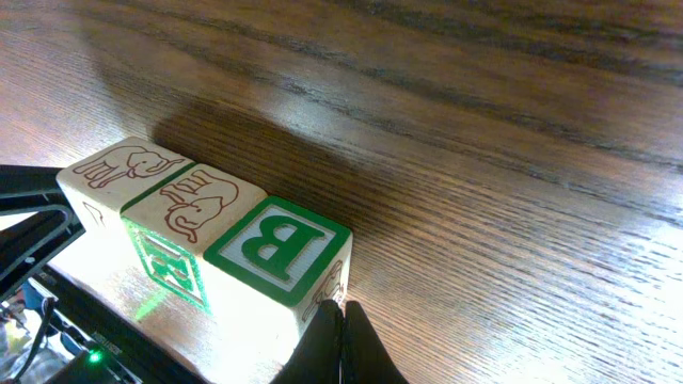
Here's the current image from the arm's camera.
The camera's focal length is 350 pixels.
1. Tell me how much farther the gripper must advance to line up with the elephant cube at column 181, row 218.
1.1 cm.
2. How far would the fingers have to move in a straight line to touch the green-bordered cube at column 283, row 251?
2.5 cm.
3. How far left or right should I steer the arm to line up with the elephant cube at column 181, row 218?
4.3 cm left.
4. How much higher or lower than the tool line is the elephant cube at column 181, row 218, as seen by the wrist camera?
2.5 cm up.
